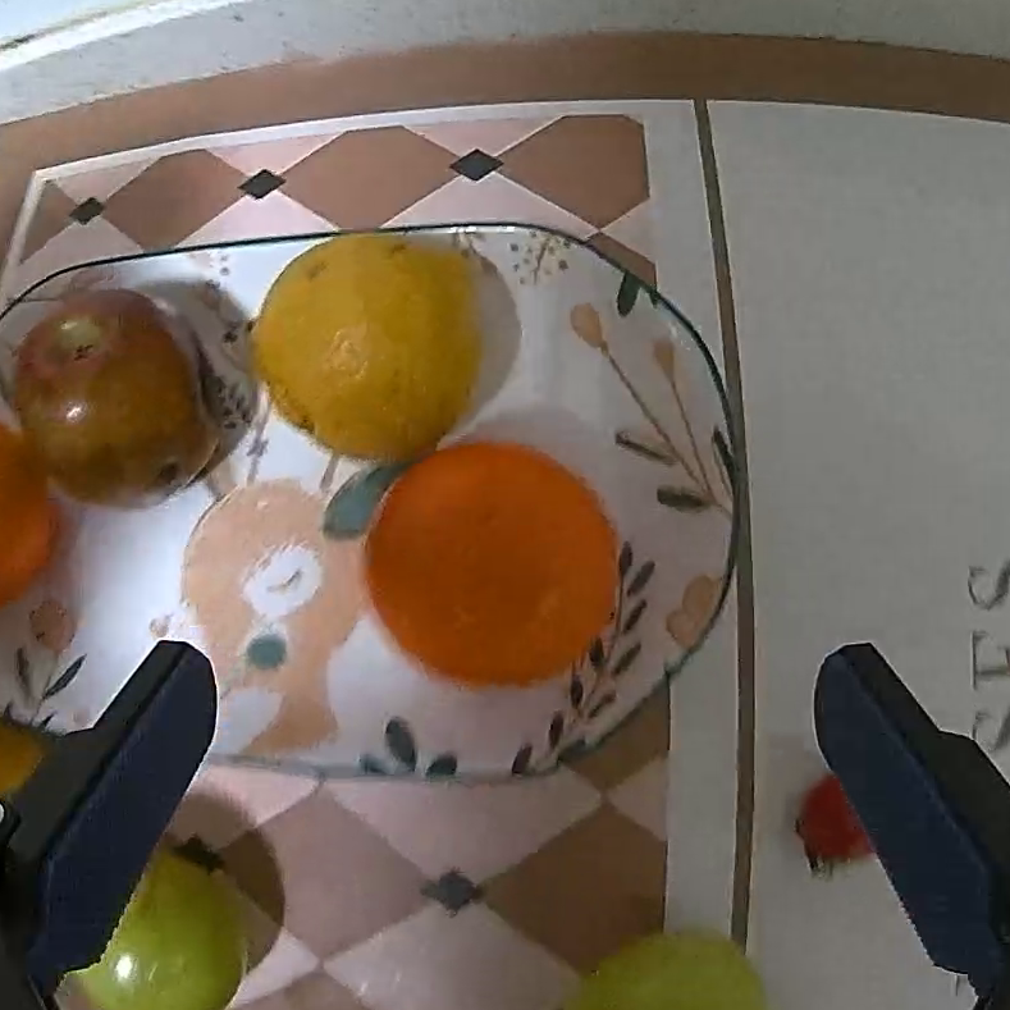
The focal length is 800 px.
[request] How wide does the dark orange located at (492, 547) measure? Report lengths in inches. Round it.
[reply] Roughly 2 inches.
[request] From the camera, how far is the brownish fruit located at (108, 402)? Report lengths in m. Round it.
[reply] The depth is 0.19 metres.
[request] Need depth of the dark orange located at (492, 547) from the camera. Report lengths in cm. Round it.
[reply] The camera is 17 centimetres from the dark orange located at (492, 547).
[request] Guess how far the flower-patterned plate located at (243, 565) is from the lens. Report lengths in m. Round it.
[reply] Looks like 0.23 metres.
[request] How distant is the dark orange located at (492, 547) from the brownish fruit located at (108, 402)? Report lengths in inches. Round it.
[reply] ~4 inches
